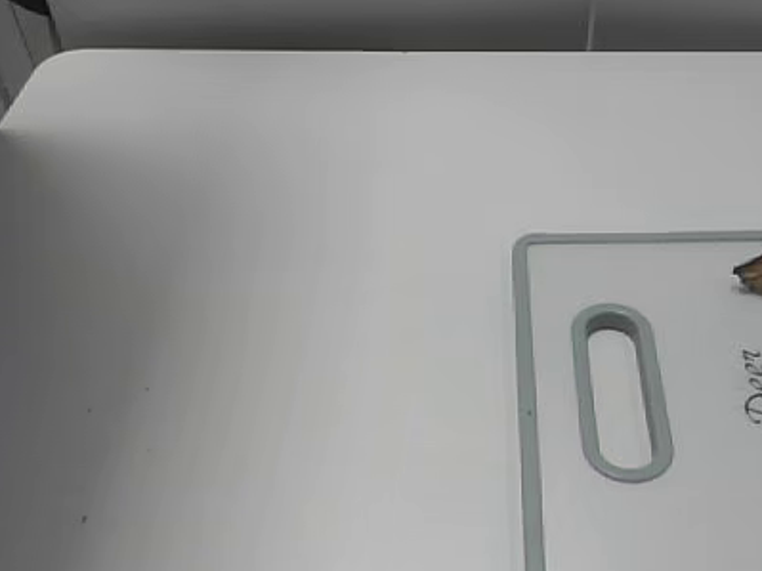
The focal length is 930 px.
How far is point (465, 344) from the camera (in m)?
0.474
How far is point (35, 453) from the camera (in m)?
0.437
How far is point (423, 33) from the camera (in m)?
0.703
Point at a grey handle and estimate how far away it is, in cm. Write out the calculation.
Location: (608, 316)
Edges: (576, 401), (661, 387)
Span in the image = √((661 − 576)² + (401 − 387)²) = 86 px
Physical span ≈ 4.1 cm
Depth = focal length × physical span ÷ span in the image = 930 × 4.1 ÷ 86 = 44.3 cm
